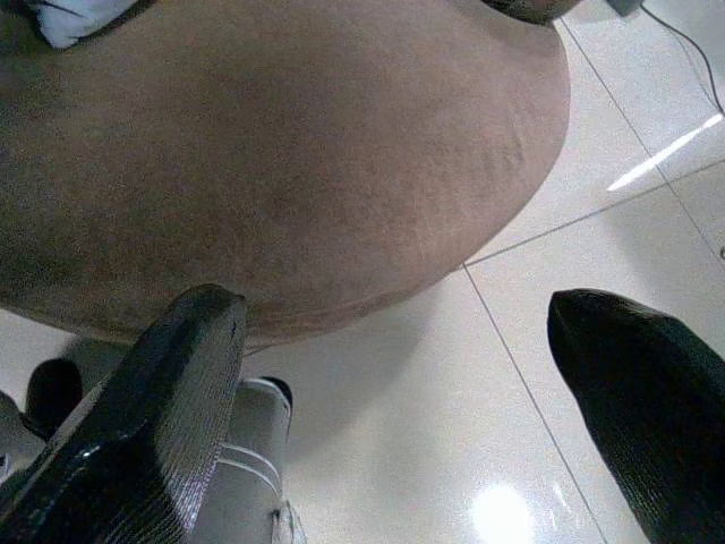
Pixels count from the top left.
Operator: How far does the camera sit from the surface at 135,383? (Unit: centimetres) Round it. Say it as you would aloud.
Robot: Six centimetres.
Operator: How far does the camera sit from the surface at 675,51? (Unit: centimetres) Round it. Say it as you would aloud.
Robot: One hundred seven centimetres.
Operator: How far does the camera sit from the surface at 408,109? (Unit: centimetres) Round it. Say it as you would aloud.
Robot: Forty-one centimetres.
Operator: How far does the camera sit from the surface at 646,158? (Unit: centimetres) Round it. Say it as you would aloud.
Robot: Ninety-five centimetres.
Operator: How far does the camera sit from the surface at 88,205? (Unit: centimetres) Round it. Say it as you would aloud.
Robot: Thirty-two centimetres.
